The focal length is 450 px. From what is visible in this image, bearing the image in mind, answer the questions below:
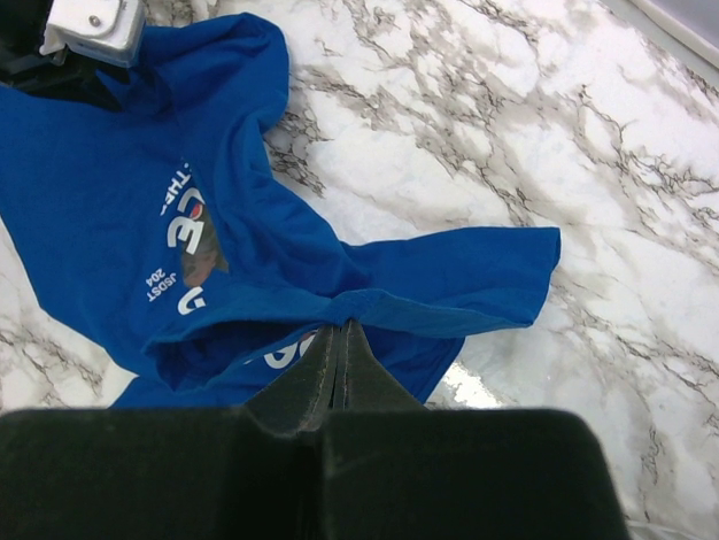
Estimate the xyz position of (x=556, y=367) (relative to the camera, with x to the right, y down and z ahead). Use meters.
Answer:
(0.162, 0.080, 0.369)

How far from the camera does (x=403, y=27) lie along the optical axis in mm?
444

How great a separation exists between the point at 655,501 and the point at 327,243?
0.32m

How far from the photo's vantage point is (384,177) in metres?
0.41

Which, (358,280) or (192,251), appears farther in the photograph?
(192,251)

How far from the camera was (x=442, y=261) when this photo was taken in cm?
37.1

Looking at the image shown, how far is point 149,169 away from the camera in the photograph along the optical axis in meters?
0.43

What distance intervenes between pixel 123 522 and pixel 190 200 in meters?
0.42

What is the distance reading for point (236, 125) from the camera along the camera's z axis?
1.360ft

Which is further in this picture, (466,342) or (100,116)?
(100,116)

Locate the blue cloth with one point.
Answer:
[95,199]

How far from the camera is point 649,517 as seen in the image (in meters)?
0.34

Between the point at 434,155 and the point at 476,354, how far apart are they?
182 mm

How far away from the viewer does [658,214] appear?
38.6cm

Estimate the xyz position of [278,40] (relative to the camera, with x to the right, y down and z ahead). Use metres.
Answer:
(-0.078, -0.221, 0.434)

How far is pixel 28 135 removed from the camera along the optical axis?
0.46 m

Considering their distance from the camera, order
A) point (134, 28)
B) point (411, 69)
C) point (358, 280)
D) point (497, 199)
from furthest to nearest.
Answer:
point (411, 69) > point (497, 199) > point (358, 280) > point (134, 28)

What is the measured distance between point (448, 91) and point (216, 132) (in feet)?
0.72
